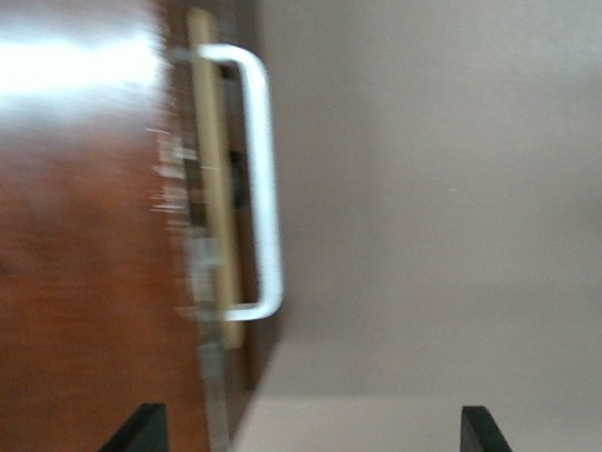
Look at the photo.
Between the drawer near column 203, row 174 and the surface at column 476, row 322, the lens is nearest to the drawer near column 203, row 174.
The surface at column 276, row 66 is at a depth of 17.4 in.
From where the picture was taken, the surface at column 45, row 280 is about 10.8 in away.
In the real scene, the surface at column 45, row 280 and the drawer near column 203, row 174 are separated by 3.9 in, point to point.
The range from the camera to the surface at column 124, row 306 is 10.7 in.
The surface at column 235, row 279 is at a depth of 12.6 in.
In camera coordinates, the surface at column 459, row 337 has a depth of 18.2 in.
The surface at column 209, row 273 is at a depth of 11.2 in.
